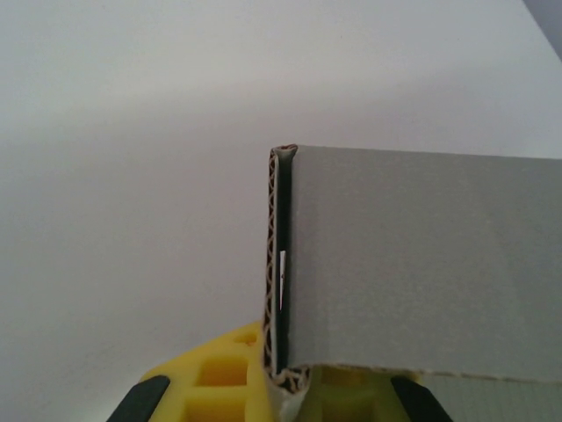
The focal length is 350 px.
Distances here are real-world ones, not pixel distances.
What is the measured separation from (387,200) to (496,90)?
387 mm

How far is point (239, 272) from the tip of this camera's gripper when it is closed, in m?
0.077

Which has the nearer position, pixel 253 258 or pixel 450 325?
pixel 450 325

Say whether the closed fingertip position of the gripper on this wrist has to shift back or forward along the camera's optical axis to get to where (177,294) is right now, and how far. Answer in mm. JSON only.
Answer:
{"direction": "forward", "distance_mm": 58}

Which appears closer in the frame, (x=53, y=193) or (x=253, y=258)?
(x=53, y=193)

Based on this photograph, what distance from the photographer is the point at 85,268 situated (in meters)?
0.138

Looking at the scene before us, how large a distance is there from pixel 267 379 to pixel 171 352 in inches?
3.81

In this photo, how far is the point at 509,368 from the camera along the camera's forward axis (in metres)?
0.052

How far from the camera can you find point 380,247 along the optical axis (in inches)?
2.42

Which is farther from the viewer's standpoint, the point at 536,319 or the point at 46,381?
the point at 46,381

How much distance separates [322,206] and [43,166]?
13.3cm

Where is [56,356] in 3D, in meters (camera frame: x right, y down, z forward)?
(-0.081, 0.053, 0.125)

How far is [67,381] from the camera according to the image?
12.4 centimetres

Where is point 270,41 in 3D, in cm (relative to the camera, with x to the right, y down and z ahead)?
(-0.5, -11.3, 22.9)

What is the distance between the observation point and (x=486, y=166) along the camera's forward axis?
0.070 meters

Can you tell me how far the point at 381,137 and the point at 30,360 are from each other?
0.233 meters

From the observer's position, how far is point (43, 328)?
12.5 centimetres

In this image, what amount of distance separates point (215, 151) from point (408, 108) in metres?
0.176

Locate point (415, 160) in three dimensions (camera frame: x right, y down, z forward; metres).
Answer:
(0.028, -0.010, 0.070)

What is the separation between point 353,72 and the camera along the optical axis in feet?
0.850

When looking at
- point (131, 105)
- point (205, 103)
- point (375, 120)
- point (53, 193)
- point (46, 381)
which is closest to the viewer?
point (46, 381)

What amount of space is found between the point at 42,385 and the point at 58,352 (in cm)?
1.1

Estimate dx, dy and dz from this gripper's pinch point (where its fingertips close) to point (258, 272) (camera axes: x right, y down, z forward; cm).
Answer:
(-1.2, -0.4, 7.9)

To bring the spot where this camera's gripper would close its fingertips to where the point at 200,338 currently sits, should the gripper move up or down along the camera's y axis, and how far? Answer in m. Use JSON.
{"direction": "down", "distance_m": 0.021}

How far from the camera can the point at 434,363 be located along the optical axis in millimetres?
53

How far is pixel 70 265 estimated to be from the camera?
136mm

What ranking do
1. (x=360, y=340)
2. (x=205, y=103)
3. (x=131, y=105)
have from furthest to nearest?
1. (x=205, y=103)
2. (x=131, y=105)
3. (x=360, y=340)
